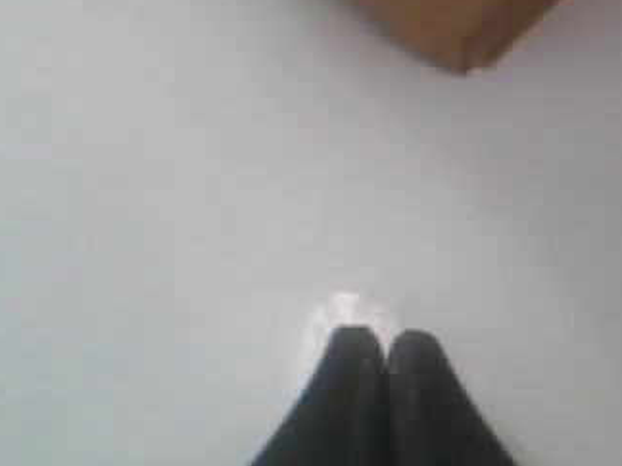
Which is closer to where the photo was taken from, the surface at (377,349) or the surface at (521,116)? the surface at (377,349)
Which is nearer to us in this shot, the surface at (584,447) or the surface at (323,420)? the surface at (323,420)
the depth at the surface at (356,417)? about 0.095 meters
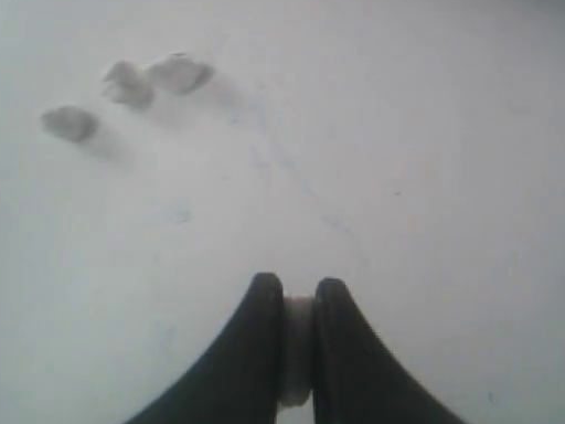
Which is closer to where the photo was taken from, the surface at (362,292) or the surface at (95,165)? the surface at (362,292)
Which is nearer to us in this shot, the surface at (265,51) or the surface at (476,390)? the surface at (476,390)
the depth at the surface at (486,138)? about 0.250 meters
